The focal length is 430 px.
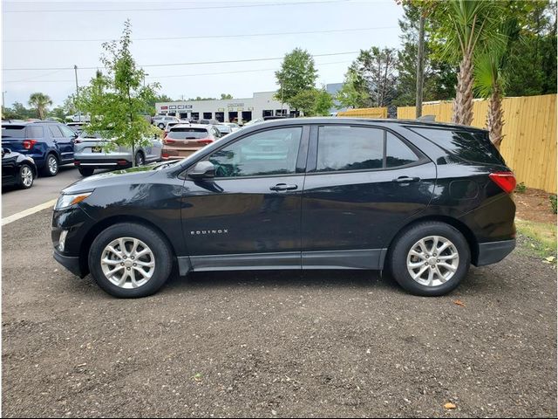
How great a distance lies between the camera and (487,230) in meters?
4.20

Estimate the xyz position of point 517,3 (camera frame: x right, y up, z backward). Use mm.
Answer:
(4705, 4069, -8555)

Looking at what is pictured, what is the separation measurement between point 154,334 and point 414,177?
2722 mm

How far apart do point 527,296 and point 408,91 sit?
131 feet

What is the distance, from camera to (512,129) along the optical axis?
10.3m

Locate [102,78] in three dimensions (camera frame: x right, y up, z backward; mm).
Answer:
(-3795, 2802, -9320)

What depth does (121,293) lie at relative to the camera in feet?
13.6

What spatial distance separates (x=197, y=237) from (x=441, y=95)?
33337 mm

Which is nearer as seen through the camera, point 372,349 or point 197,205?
point 372,349

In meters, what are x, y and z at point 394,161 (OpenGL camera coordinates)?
(1.13, 0.46, -4.23)

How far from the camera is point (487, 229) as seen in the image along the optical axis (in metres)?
4.20

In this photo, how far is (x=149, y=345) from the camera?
3.31 meters

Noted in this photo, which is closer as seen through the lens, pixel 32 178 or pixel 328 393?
pixel 328 393

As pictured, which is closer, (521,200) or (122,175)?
(122,175)

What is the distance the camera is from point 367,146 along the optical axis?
427 centimetres

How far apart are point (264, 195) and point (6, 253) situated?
397cm

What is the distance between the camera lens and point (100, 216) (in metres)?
4.11

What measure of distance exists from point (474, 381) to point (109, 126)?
29.3 ft

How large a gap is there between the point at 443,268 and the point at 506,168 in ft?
3.81

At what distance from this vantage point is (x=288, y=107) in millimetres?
67875

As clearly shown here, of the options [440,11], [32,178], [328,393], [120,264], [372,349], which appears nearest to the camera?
[328,393]

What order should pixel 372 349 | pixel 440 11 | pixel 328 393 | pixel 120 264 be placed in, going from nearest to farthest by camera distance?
pixel 328 393 → pixel 372 349 → pixel 120 264 → pixel 440 11

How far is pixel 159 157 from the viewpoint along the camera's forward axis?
15.4 metres
